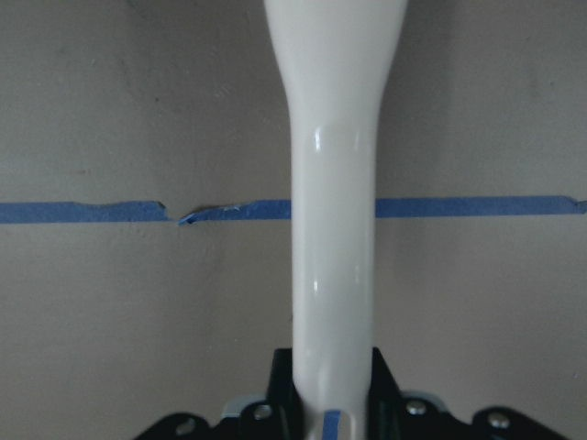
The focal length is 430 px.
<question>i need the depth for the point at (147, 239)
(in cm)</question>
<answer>19.4 cm</answer>
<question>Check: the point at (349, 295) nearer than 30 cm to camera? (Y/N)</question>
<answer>Y</answer>
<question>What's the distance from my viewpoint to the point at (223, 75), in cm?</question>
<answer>16.4 cm</answer>
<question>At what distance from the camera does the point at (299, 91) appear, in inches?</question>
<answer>4.9 in</answer>
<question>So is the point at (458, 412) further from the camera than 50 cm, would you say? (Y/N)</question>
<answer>N</answer>
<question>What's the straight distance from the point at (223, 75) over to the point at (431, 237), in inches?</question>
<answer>4.7 in</answer>
